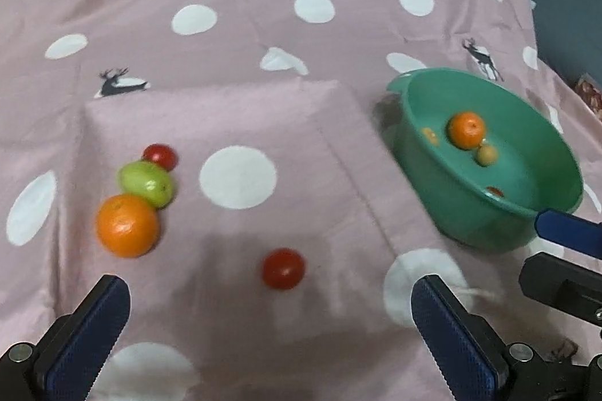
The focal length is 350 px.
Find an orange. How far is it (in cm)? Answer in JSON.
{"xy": [127, 226], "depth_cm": 22.3}
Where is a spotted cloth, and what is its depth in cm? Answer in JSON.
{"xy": [245, 35], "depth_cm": 48.3}
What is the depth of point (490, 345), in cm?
6.7
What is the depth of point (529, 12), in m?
0.558
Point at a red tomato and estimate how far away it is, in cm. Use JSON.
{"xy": [282, 267], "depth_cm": 23.1}
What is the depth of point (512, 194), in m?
0.325
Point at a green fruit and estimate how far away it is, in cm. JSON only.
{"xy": [143, 179], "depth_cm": 26.0}
